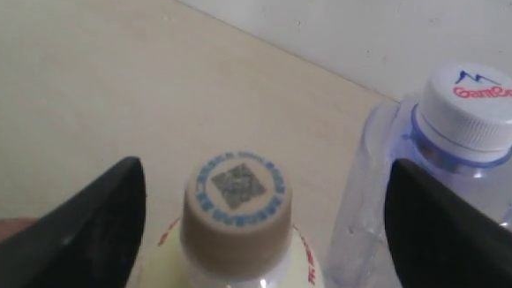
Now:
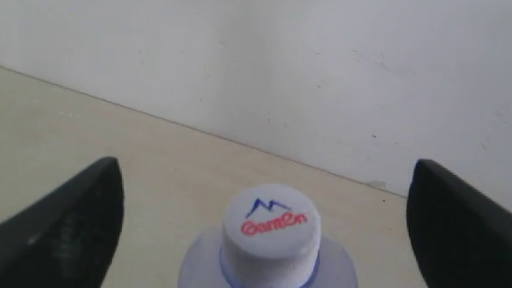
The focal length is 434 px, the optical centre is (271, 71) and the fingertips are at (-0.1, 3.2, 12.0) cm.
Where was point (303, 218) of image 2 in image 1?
out of view
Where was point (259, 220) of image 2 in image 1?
[470, 88]
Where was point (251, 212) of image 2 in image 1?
[459, 80]
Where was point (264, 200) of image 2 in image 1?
[470, 73]
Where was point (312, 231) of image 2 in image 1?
out of view
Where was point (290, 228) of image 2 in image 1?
[503, 99]
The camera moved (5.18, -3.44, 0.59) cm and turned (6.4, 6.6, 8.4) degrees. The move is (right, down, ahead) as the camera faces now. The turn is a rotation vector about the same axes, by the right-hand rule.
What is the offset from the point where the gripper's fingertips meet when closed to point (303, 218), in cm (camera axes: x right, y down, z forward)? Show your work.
Match in image 1: out of view, so can't triangulate
Depth ≈ 14.0 cm
Right of the camera = (x - centre x) × depth / focal length = (303 - 271) × 14.0 / 434 = 1.0 cm
Down from the camera = (y - centre y) × depth / focal length = (218 - 71) × 14.0 / 434 = 4.7 cm
From the fingertips = (right, down, depth) - fingertips = (1.0, 4.7, 14.0) - (-0.1, 3.2, 12.0) = (1.1, 1.5, 2.0) cm
Is that point where the fingertips would close? no
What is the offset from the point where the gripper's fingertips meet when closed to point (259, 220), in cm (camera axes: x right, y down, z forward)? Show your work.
Match in image 1: (470, 88)
Lens distortion: small
With the camera's turn undone = (470, 88) rotated by (-6.4, -6.6, -8.4) degrees = (417, 110)
Disparity in x = 417 - 259 = 158 px
Pixels from centre = 417 - 271 = 146 px
Depth = (focal length × move right - pixels from centre × move ahead) / disparity = (434 × 5.18 - 146 × 0.59) / 158 = (2248.12 - 86.14) / 158 = 2161.98 / 158 = 13.7 cm
Right of the camera = (x - centre x) × depth / focal length = (259 - 271) × 13.7 / 434 = -0.4 cm
Down from the camera = (y - centre y) × depth / focal length = (220 - 71) × 13.7 / 434 = 4.7 cm
From the fingertips = (right, down, depth) - fingertips = (-0.4, 4.7, 13.7) - (-0.1, 3.2, 12.0) = (-0.3, 1.5, 1.7) cm
Is that point where the fingertips would close? no
